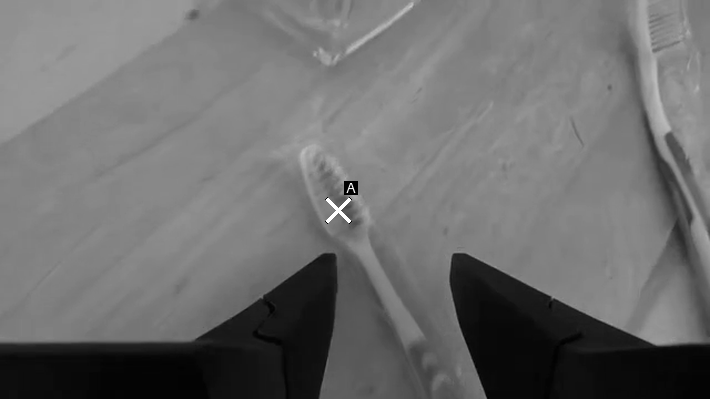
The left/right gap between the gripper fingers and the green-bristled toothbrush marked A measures 0.016 meters to the left.
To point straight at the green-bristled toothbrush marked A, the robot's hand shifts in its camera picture up.
